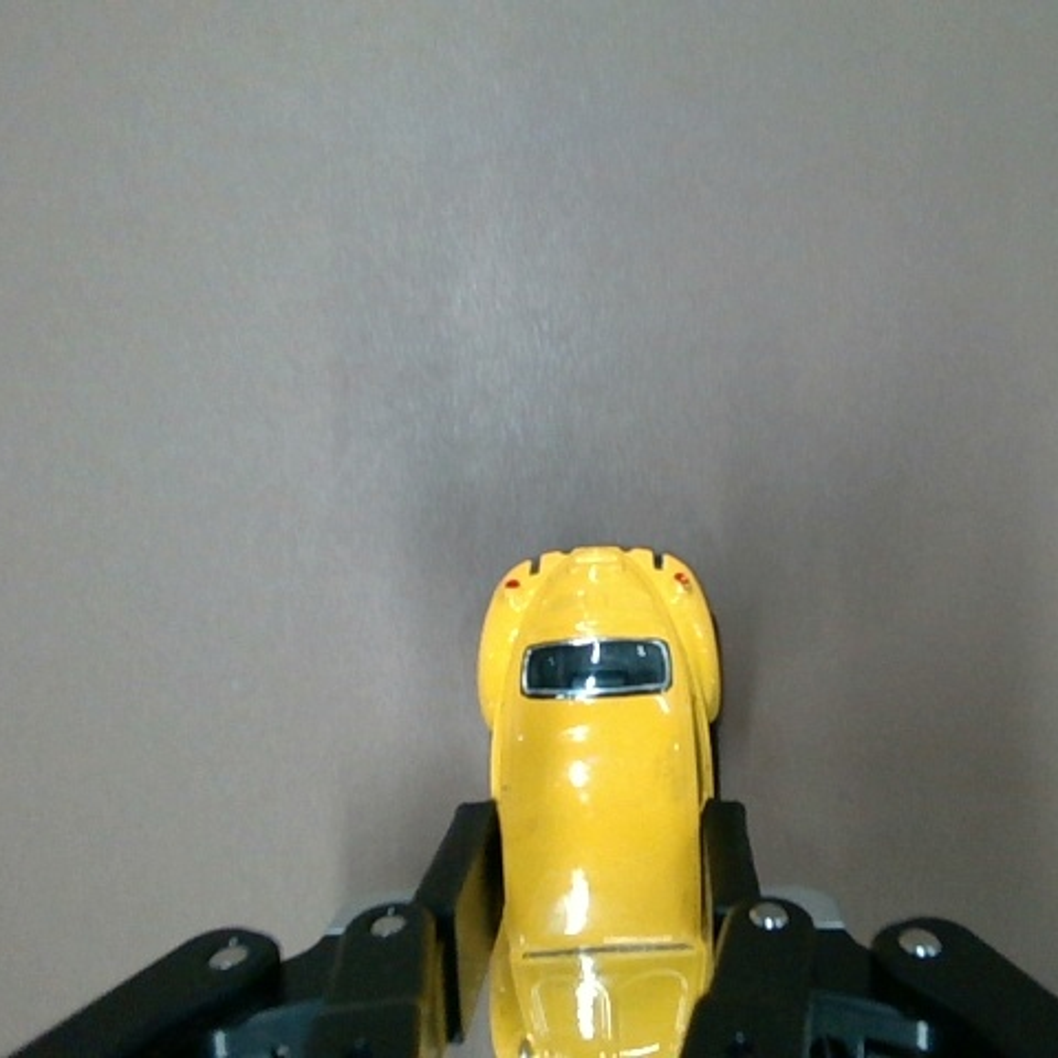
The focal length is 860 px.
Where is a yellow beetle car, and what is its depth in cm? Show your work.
Pixel: (600, 662)
Endpoints: (497, 802), (704, 802)
Size in the image = 704 − 497 = 207 px
Physical size ≈ 3.6 cm
Depth = focal length × physical size ÷ size in the image = 860 × 3.6 ÷ 207 = 15.0 cm
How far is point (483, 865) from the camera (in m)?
0.141
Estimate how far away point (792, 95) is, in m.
0.186
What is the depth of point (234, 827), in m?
0.182
